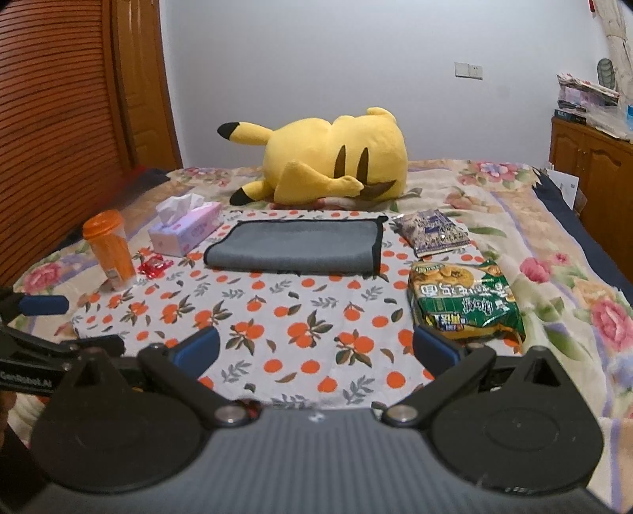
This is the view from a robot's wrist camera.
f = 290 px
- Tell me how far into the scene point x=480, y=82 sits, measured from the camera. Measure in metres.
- 1.285 metres.
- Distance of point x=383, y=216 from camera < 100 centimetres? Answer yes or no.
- Yes.
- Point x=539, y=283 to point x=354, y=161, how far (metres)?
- 0.495 metres.
